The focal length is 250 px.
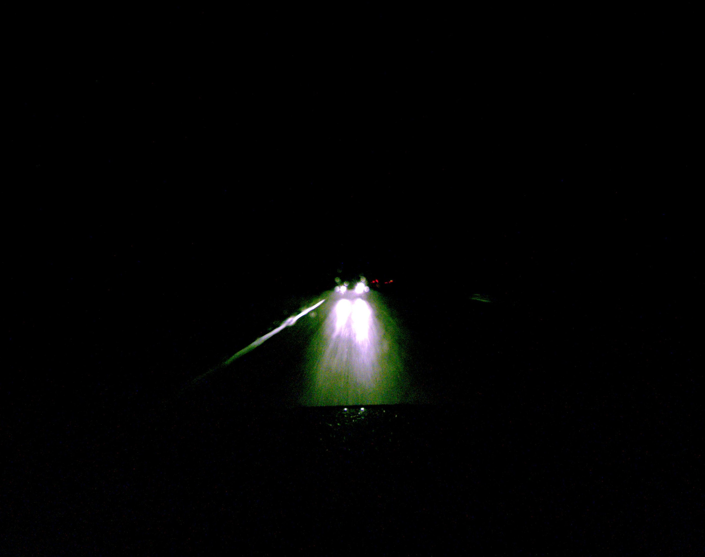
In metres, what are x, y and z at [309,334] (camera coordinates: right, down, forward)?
(-1.42, 1.68, 7.85)

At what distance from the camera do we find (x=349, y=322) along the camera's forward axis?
375 inches

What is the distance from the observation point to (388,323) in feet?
30.6

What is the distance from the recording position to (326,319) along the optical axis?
34.8 feet

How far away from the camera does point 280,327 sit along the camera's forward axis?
27.9 feet

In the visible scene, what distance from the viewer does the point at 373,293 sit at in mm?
27699

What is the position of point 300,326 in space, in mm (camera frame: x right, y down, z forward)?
(-1957, 1684, 9167)

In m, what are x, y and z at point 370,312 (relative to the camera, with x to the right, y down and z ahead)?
(0.84, 1.57, 12.26)

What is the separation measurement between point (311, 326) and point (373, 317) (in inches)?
117

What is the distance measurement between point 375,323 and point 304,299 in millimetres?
10001

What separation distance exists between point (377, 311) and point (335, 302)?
630 cm

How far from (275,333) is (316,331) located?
134 cm

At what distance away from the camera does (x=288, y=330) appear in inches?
342

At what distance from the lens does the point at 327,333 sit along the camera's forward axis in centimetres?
795

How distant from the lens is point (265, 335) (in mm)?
7072

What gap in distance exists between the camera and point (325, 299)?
20.3m

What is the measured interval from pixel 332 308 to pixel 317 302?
2193mm
